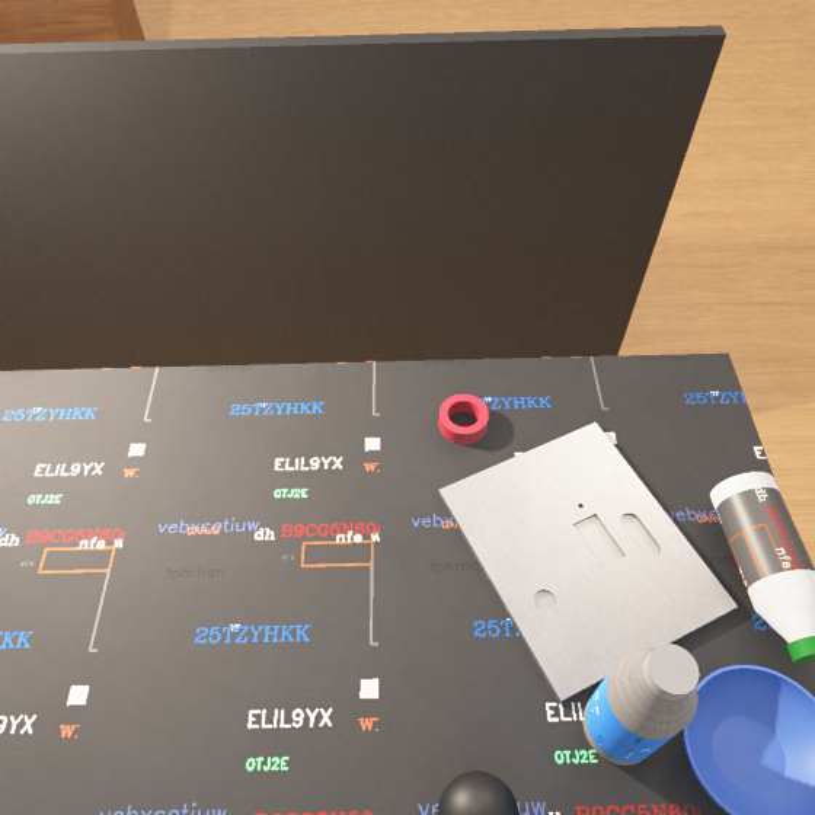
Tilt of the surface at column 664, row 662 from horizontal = 0 degrees
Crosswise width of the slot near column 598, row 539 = 25 mm
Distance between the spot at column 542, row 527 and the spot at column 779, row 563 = 191 mm
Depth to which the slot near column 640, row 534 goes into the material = 5 mm
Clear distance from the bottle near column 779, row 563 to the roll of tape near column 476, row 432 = 212 mm
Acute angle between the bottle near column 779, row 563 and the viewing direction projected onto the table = 4 degrees
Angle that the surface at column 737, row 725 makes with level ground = 0 degrees
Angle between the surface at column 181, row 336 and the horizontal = 90 degrees
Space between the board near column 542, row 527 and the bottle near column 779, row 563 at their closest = 11 mm
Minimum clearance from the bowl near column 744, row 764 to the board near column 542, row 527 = 41 mm
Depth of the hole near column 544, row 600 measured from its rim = 4 mm
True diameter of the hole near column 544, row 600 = 19 mm
